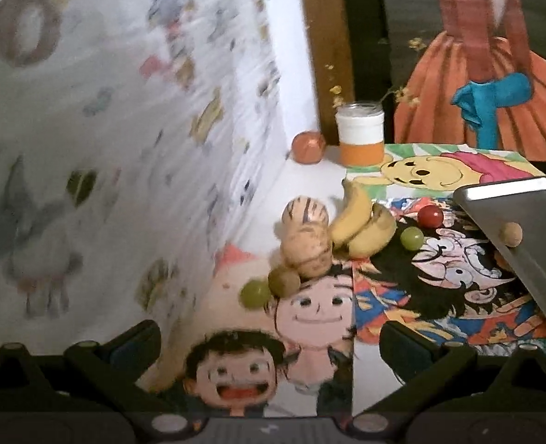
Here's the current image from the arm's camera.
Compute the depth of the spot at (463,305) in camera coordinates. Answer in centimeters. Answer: about 25.7 centimeters
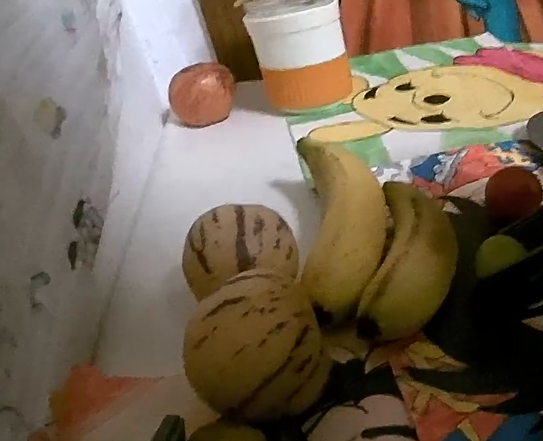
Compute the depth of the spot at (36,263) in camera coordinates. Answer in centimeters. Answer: about 16.3 centimeters
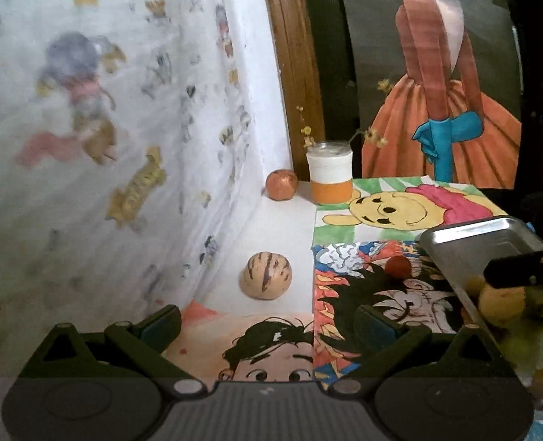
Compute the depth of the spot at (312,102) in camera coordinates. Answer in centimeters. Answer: about 51.6 centimeters
